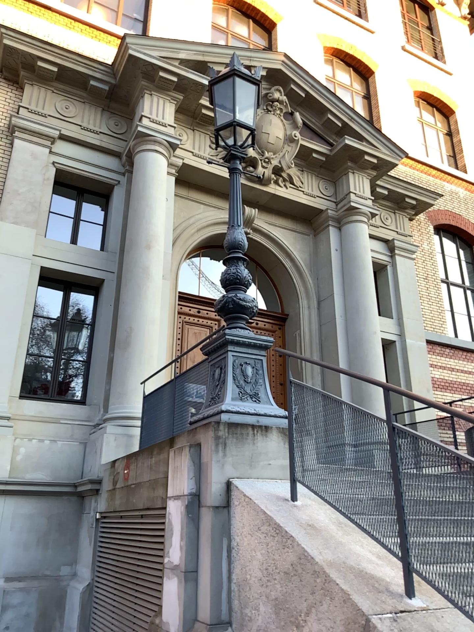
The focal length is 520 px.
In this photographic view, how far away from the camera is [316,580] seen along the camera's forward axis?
2545 mm

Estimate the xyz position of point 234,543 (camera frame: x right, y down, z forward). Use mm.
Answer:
(-9, 1484, 3324)

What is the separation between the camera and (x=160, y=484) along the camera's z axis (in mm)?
4020

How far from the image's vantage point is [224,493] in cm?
348

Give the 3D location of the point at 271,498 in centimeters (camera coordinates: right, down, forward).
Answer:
(22, 117, 325)

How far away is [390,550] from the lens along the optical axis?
2.55m

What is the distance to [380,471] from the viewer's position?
8.87 feet

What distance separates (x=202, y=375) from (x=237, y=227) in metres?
1.37

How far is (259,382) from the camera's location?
4.16 m

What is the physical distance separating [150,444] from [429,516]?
2911 mm

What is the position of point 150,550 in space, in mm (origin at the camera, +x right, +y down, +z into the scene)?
(-667, 1882, 4086)

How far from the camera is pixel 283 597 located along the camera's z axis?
2762 mm

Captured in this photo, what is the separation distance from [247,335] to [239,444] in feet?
3.15

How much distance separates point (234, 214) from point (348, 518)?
2768 mm

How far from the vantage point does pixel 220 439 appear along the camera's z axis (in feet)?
12.1

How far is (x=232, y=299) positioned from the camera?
14.9ft

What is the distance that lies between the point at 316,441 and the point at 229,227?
2198 mm
